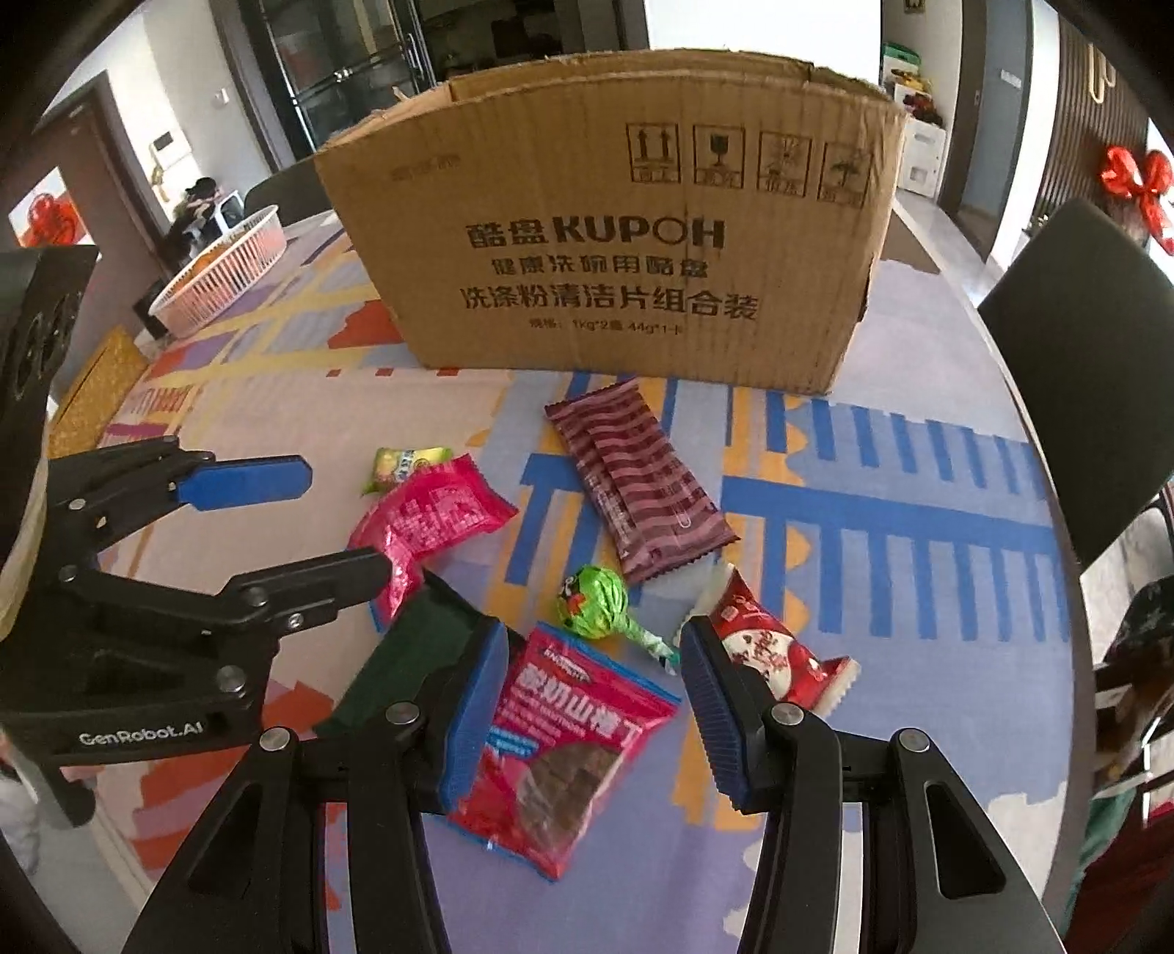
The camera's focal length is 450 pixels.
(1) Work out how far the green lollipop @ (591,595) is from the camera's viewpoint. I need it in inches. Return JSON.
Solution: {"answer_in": 5.7}
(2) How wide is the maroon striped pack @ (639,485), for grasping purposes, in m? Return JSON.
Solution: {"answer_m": 0.041}
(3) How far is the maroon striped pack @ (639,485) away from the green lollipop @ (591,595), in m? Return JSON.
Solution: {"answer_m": 0.055}
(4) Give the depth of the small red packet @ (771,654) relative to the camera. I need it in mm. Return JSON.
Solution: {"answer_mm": 131}
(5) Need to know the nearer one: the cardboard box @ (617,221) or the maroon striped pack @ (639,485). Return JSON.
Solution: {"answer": "cardboard box"}
